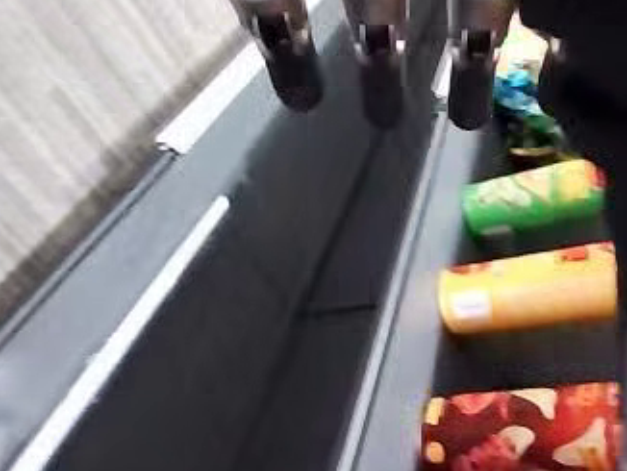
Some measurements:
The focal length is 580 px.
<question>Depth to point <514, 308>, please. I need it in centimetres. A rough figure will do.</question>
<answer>45</answer>
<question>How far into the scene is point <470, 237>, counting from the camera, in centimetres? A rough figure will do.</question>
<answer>56</answer>
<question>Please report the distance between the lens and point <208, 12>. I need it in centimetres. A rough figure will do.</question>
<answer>102</answer>
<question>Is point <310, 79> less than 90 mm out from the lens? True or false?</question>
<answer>False.</answer>
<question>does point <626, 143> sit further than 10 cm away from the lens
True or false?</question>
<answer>False.</answer>
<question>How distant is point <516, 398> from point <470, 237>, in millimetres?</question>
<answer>205</answer>
